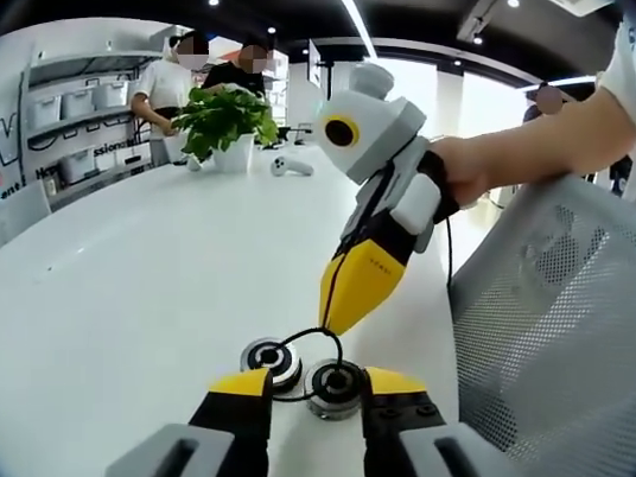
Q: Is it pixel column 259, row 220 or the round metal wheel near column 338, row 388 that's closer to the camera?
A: The round metal wheel near column 338, row 388.
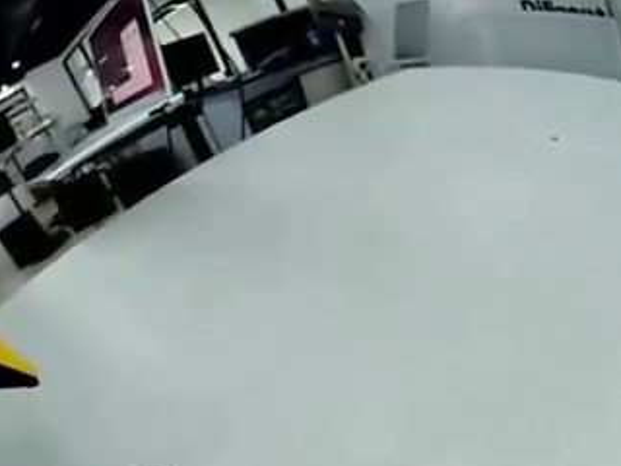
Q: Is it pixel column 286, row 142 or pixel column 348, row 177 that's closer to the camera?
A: Pixel column 348, row 177.
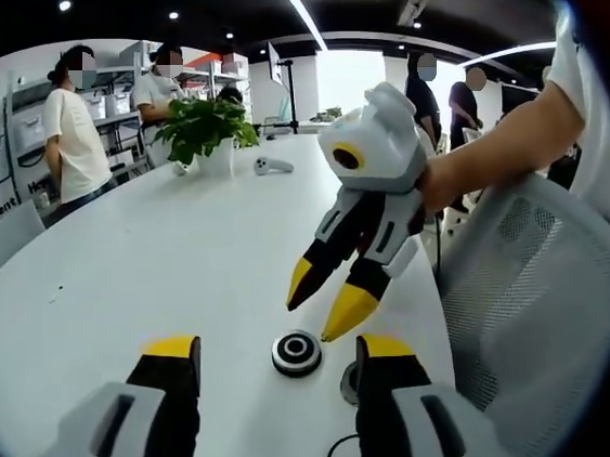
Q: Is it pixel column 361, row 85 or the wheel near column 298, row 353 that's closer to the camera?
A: The wheel near column 298, row 353.
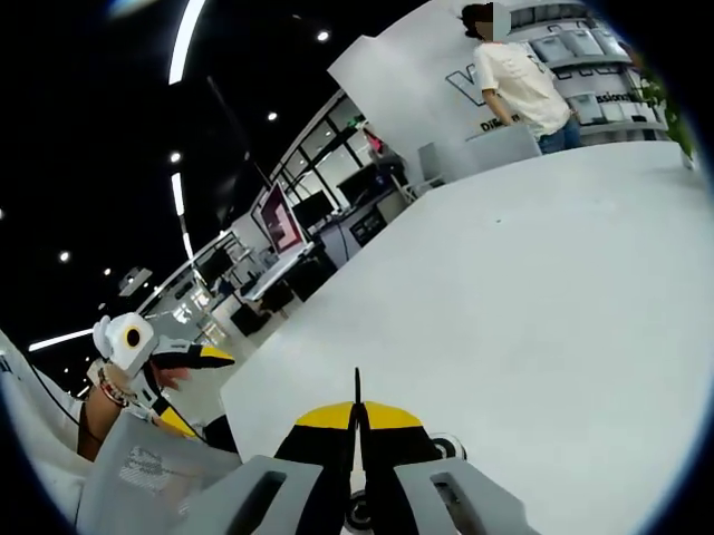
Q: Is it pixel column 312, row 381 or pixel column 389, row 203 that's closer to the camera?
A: Pixel column 312, row 381.
